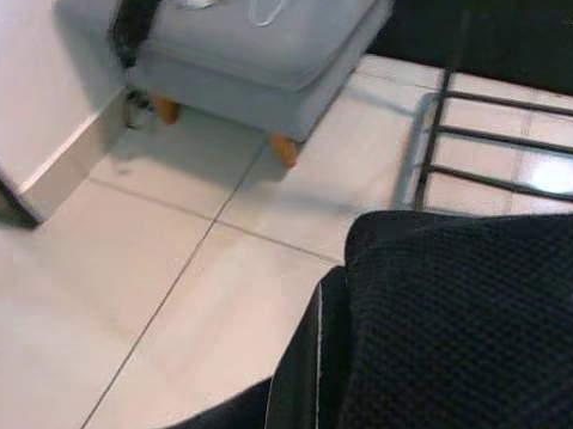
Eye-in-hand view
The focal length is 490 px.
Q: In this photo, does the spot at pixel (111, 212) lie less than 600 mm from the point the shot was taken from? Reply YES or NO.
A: NO.
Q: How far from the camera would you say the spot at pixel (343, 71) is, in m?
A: Approximately 1.025 m.
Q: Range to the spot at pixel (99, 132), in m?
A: Approximately 1.201 m.
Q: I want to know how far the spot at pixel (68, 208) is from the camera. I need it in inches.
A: Approximately 45.4 in.
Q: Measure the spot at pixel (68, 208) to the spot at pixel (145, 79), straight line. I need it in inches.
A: Approximately 13.9 in.
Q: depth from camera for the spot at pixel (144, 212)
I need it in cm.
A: Approximately 112.8 cm.
